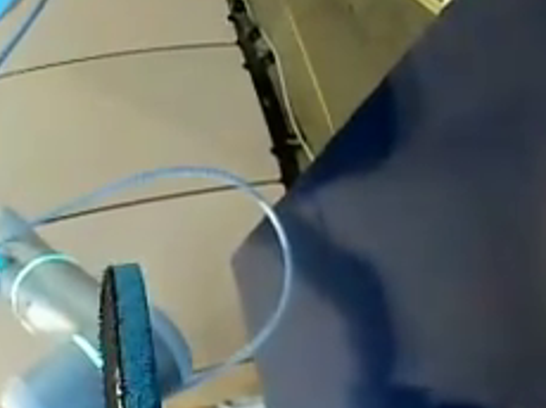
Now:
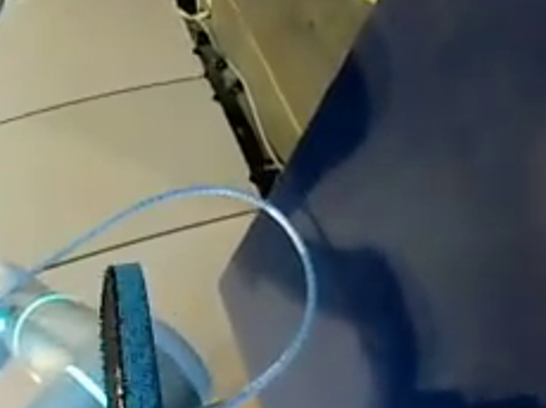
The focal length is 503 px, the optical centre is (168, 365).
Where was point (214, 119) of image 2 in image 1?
[243, 88]
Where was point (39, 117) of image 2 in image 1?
[67, 68]
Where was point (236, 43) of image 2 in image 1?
[272, 15]
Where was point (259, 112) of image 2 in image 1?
[288, 86]
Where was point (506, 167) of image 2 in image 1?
[515, 217]
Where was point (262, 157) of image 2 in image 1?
[286, 131]
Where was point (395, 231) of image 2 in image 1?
[405, 248]
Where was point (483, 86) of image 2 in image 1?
[506, 140]
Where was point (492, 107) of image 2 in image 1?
[511, 161]
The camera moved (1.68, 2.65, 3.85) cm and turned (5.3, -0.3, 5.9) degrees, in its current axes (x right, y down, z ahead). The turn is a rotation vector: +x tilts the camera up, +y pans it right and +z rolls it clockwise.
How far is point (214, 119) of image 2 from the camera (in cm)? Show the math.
Same point in image 1: (243, 88)
Lens distortion: too large to triangulate
Estimated depth: about 230.0 cm
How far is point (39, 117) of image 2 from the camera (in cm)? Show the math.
Same point in image 1: (67, 68)
Lens distortion: too large to triangulate
Estimated depth: about 215.4 cm
